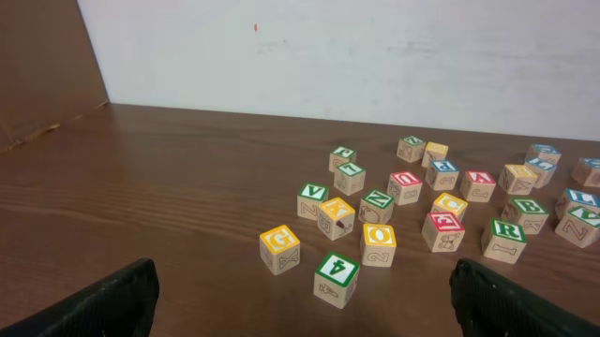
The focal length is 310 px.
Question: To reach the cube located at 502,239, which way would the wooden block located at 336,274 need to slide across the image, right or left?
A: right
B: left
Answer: A

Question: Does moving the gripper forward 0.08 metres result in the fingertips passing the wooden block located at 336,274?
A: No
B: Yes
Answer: A

